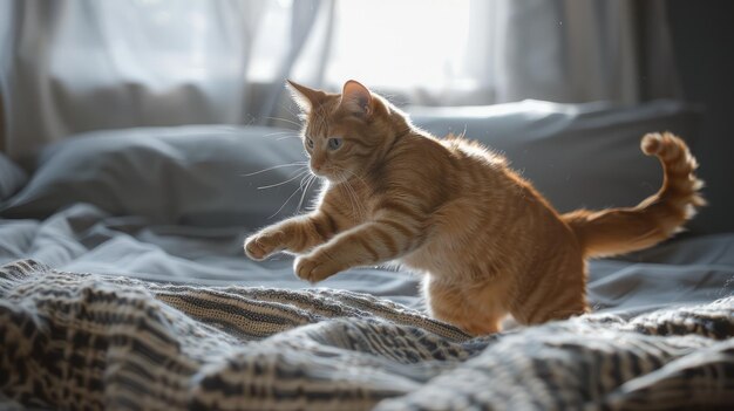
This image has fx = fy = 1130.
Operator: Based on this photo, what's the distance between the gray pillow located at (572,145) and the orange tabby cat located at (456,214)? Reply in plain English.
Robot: Straight-line distance, the gray pillow located at (572,145) to the orange tabby cat located at (456,214): 1.6 ft.
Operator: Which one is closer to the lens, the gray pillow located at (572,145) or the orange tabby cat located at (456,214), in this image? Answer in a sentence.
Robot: In the depth comparison of the gray pillow located at (572,145) and the orange tabby cat located at (456,214), the closer one is the orange tabby cat.
